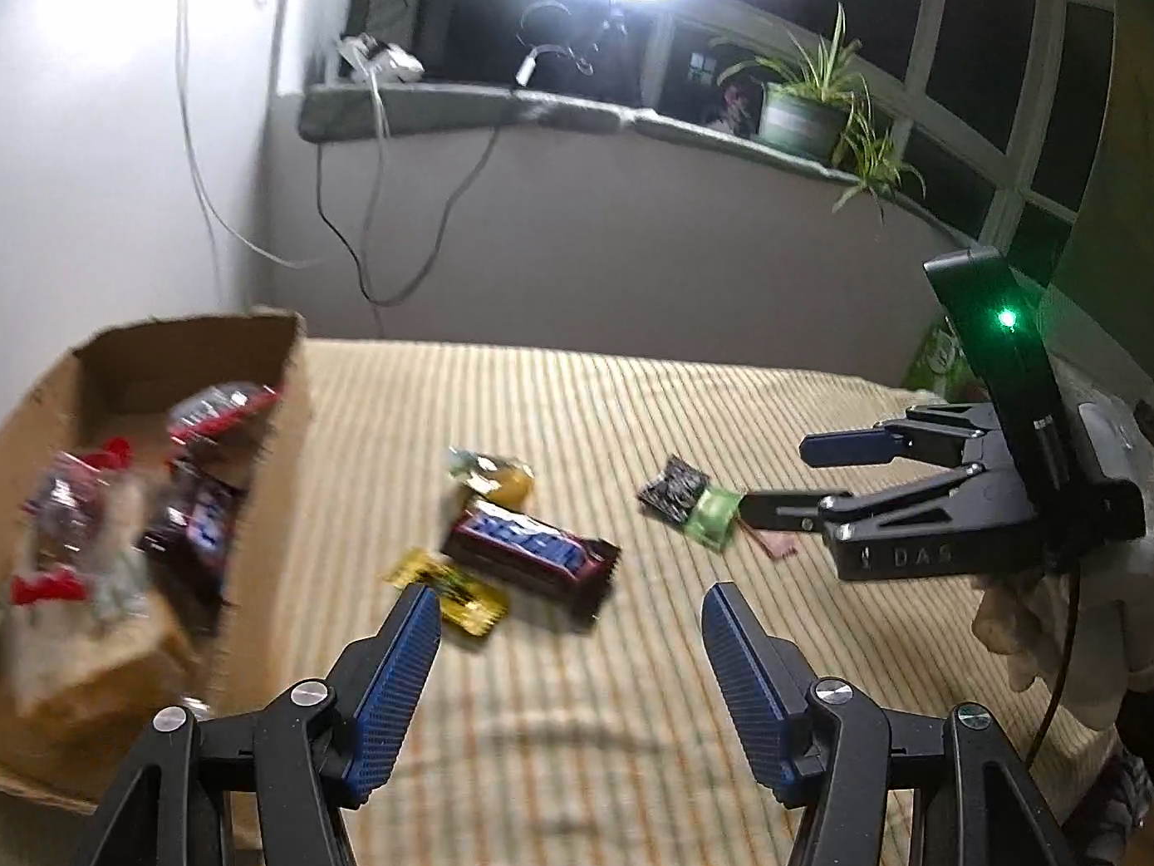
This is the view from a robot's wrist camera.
Q: I need the length of the red-edged snack packet at x=500, y=543. A rough figure will do.
A: Roughly 7 centimeters at its longest.
Q: Measure the width of the red-edged snack packet at x=500, y=543 from the image. A rough figure will do.
A: I'd estimate 3 centimeters.
Q: Of the two, the potted plant at x=805, y=111 and the red-edged snack packet at x=500, y=543, which is closest to the camera?
A: The red-edged snack packet is closer.
